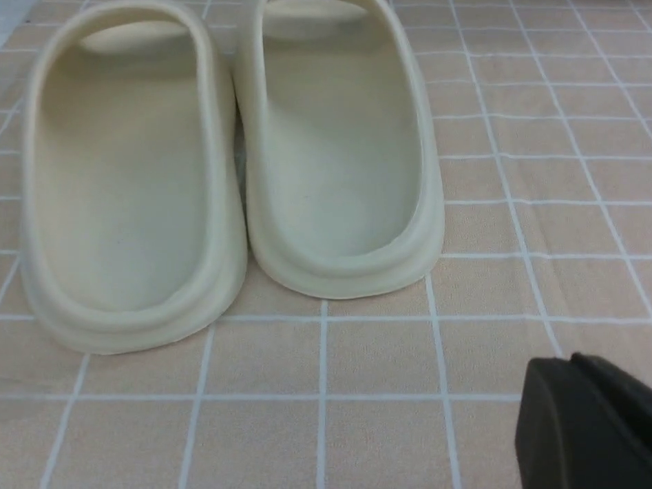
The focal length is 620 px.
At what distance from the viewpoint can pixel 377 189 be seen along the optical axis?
313 millimetres

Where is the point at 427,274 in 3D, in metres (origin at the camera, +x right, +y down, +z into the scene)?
(0.049, 0.014, 0.298)

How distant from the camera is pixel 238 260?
0.284m

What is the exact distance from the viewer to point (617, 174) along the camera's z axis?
0.356 meters

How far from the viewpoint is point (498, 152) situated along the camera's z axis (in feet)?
1.227

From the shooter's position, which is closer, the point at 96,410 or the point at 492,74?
the point at 96,410

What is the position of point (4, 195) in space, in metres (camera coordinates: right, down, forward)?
(-0.178, -0.027, 0.346)

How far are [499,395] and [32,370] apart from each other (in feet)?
0.632

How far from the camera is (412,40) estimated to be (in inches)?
19.07

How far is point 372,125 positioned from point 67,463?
0.728 feet

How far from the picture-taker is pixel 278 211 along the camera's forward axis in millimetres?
279

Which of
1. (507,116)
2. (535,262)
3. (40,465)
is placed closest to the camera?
(40,465)

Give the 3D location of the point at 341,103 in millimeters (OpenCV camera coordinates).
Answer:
(9, -81, 357)

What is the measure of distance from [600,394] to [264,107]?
0.788ft

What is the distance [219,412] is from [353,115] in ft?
0.604

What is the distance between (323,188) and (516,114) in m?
0.163

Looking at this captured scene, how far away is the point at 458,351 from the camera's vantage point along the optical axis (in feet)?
0.872

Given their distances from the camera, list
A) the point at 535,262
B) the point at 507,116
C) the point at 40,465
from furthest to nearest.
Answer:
the point at 507,116 → the point at 535,262 → the point at 40,465

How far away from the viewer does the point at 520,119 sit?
400 mm

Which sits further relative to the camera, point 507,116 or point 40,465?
point 507,116

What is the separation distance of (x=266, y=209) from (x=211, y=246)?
0.033m

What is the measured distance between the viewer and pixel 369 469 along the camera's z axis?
227mm

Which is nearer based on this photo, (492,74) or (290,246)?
(290,246)
